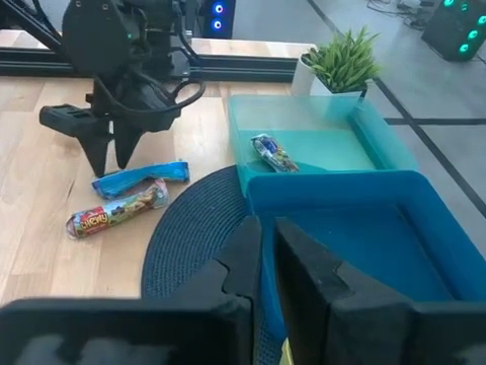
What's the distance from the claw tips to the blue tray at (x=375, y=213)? around 44.0 centimetres
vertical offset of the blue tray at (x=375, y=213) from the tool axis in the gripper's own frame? down 16.6 centimetres
